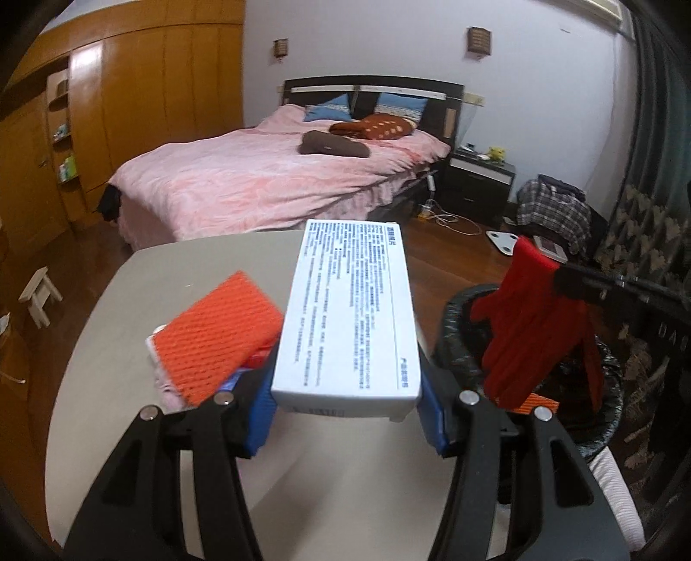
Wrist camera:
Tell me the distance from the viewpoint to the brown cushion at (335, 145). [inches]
~42.6 in
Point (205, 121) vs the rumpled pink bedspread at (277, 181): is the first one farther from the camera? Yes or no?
Yes
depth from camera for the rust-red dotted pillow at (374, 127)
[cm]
~149.7 cm
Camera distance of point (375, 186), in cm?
~116.2 cm
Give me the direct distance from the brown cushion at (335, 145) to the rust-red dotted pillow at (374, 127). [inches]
~23.9 in
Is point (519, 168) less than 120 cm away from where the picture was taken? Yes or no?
No
